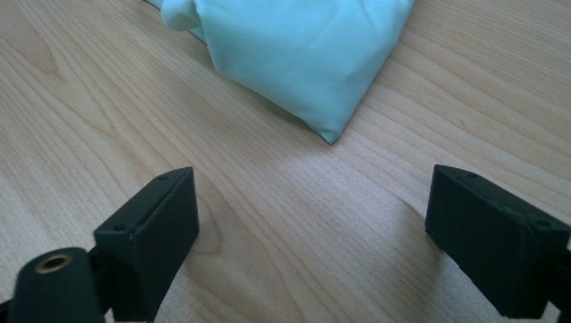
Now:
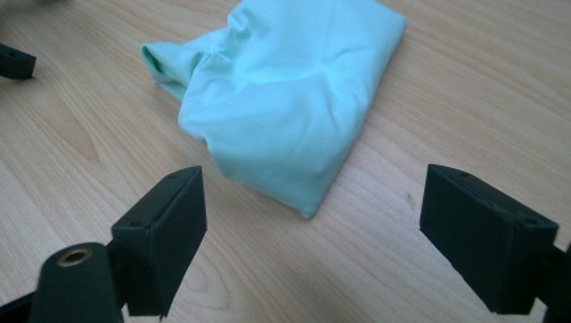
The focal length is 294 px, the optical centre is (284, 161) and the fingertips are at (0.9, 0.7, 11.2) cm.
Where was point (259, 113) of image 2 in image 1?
out of view
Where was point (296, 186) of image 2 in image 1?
[318, 88]
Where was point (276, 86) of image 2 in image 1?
out of view
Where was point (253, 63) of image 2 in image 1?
out of view
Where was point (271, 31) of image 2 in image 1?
out of view
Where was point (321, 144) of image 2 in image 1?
[352, 37]
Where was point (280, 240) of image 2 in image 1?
[293, 169]
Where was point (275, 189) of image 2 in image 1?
[289, 87]
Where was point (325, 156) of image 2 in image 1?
[357, 55]
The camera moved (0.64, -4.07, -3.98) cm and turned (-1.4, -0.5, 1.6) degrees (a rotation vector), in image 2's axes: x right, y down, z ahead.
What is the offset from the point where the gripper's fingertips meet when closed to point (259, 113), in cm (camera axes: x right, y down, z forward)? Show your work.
Same point in image 1: out of view, so can't triangulate
Depth ≈ 14.4 cm
Right of the camera = (x - centre x) · depth / focal length = (259 - 284) · 14.4 / 294 = -1.2 cm
Down from the camera = (y - centre y) · depth / focal length = (113 - 161) · 14.4 / 294 = -2.4 cm
Offset = (right, down, depth) - fingertips = (-1.2, -2.4, 14.4) - (0.9, 0.7, 11.2) = (-2.1, -3.1, 3.2) cm
Would the fingertips close on that exact spot? no
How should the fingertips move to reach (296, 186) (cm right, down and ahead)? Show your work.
Same point in image 1: (318, 88)
Lens distortion: small
Without the rotation = (318, 88) rotated by (1.4, 0.5, -1.6) degrees = (319, 79)
Shift in y = 79 - 186 = -107 px
Pixels from centre = 79 - 161 = -82 px
Depth = (focal length · move down - pixels from centre · move ahead) / shift = (294 · (-4.07) - (-82) · (-3.98)) / (-107) = (-1196.58 - 326.36) / (-107) = -1522.94 / (-107) = 14.2 cm
Right of the camera = (x - centre x) · depth / focal length = (296 - 284) · 14.2 / 294 = 0.6 cm
Down from the camera = (y - centre y) · depth / focal length = (186 - 161) · 14.2 / 294 = 1.2 cm
Offset = (right, down, depth) - fingertips = (0.6, 1.2, 14.2) - (0.9, 0.7, 11.2) = (-0.3, 0.5, 3.0) cm
Would the fingertips close on that exact spot? no
